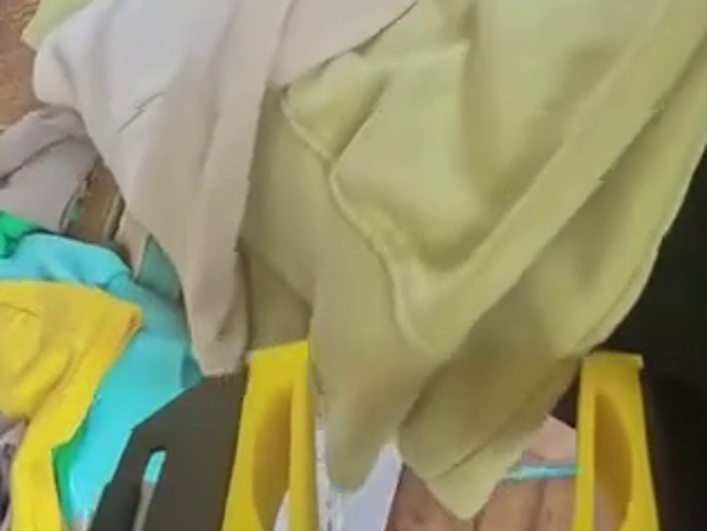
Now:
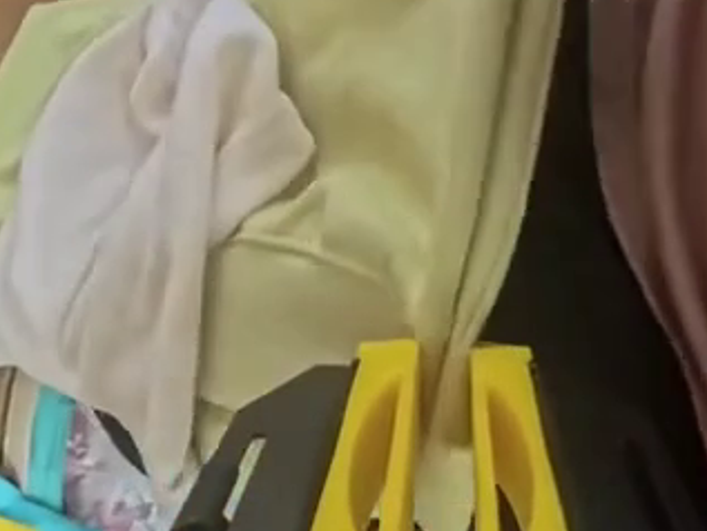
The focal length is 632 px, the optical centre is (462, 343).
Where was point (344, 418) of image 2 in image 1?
moved
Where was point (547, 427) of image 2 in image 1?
moved
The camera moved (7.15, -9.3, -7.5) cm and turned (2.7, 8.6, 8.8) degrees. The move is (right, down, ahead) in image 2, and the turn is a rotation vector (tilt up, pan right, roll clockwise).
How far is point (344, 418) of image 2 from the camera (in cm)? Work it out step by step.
Same point in image 1: it moved, so can't triangulate
Depth ≈ 10.1 cm
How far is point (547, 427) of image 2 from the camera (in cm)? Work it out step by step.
Same point in image 1: it moved, so can't triangulate
Depth ≈ 10.0 cm
